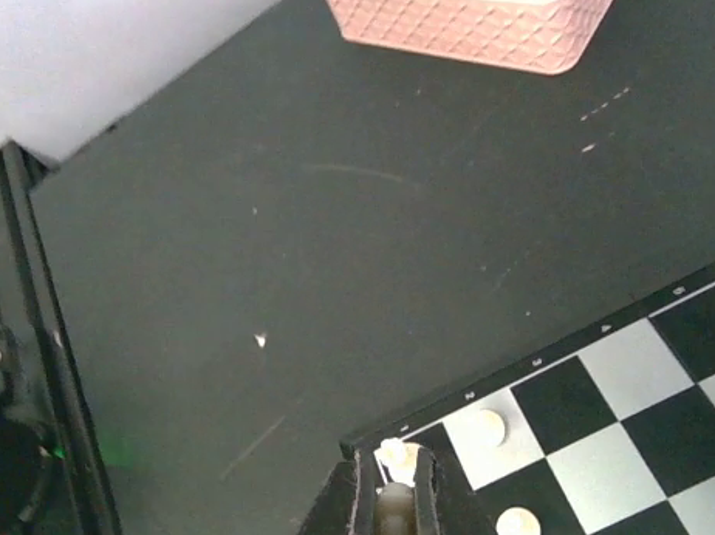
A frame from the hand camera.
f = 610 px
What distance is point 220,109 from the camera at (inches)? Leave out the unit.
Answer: 17.4
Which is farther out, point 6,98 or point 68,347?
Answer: point 6,98
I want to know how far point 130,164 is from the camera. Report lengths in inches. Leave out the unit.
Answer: 17.7
